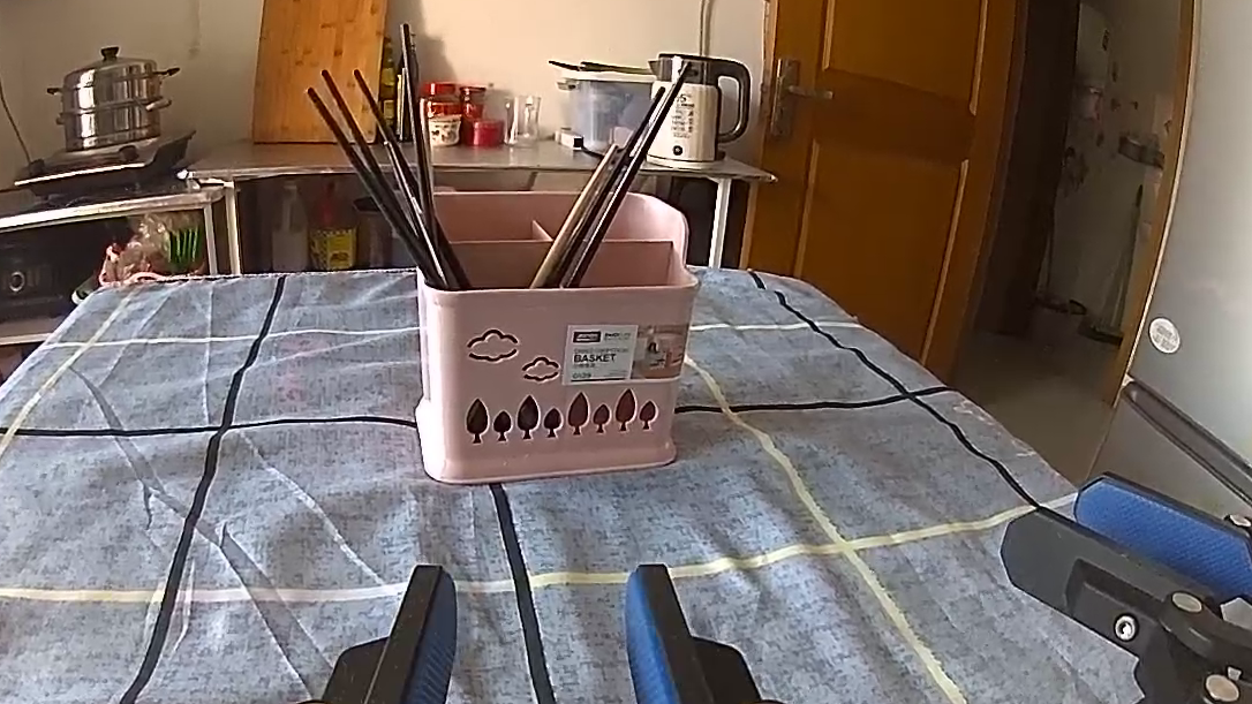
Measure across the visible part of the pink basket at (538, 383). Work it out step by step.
Physical size ≈ 14.4 cm
Opposite edges: (420, 337), (686, 339)
Size in pixels = √((686 − 420)² + (339 − 337)²) = 266 px
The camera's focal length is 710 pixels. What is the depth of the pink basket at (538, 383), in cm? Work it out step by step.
Distance from the camera = focal length × physical size ÷ size in pixels = 710 × 14.4 ÷ 266 = 38.4 cm
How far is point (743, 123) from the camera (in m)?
1.351
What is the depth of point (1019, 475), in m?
0.407
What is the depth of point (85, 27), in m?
1.341
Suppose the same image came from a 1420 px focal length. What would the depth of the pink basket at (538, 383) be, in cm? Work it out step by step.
Distance from the camera = focal length × physical size ÷ size in pixels = 1420 × 14.4 ÷ 266 = 76.9 cm
